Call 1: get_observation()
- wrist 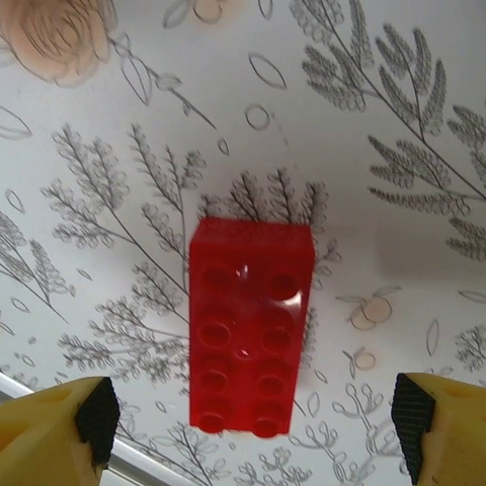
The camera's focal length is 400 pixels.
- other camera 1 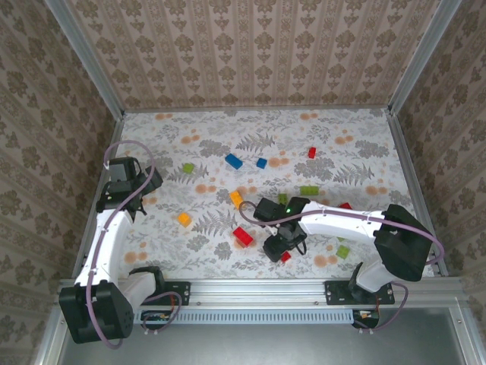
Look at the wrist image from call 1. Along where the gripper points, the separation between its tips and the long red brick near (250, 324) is 18 millimetres.
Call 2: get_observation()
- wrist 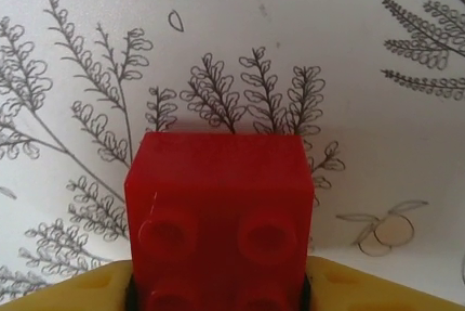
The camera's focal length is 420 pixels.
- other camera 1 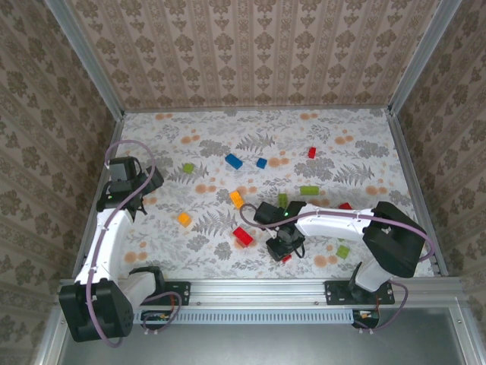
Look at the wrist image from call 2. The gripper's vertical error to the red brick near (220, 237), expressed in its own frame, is 20 millimetres up.
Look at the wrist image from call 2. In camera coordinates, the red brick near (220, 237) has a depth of 75 millimetres.
